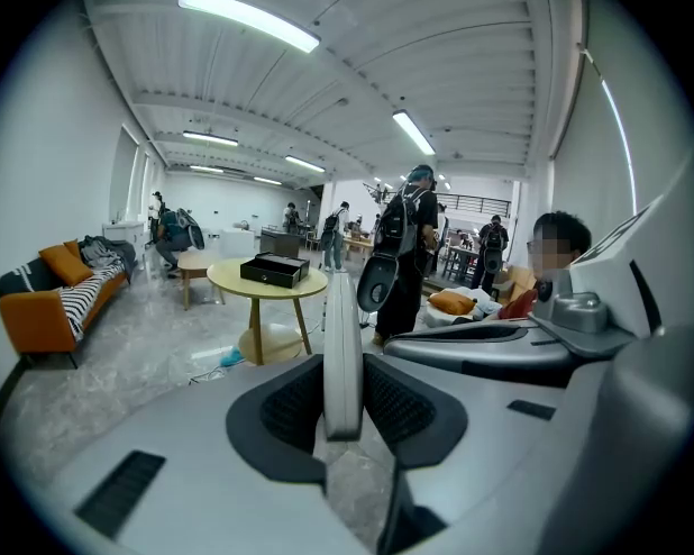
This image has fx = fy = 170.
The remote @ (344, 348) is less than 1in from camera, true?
no
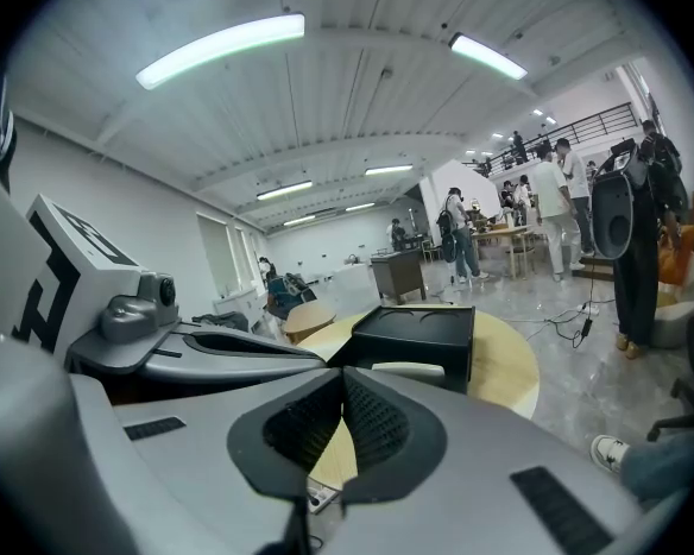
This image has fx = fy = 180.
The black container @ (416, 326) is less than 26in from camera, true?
yes
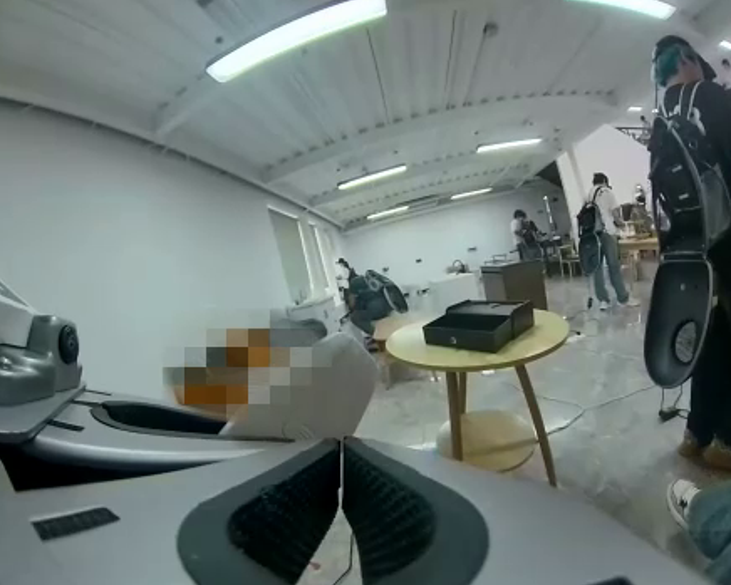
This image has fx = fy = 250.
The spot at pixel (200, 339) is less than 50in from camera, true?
no
